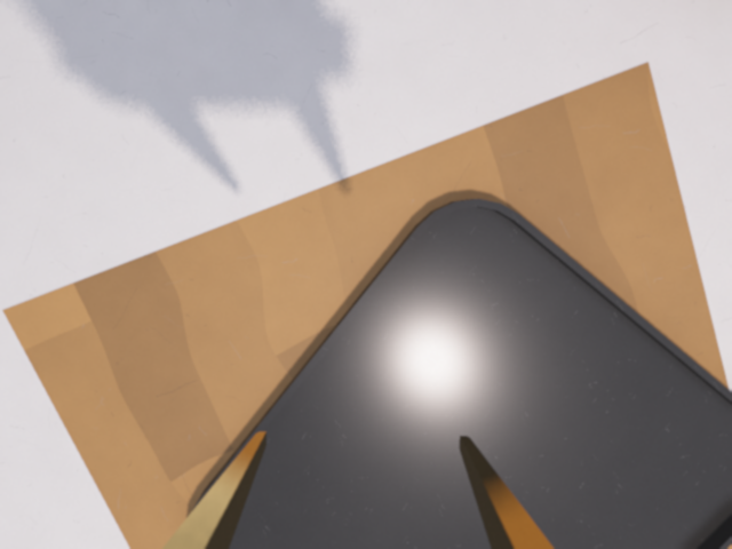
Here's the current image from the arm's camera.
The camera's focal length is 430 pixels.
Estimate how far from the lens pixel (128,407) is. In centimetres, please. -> 27.4 cm.
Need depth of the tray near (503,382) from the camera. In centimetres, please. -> Roughly 27.3 cm from the viewpoint.
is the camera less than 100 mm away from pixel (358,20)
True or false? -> False.
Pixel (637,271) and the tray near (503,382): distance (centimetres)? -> Looks like 10.7 cm.
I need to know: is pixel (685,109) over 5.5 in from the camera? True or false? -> True.
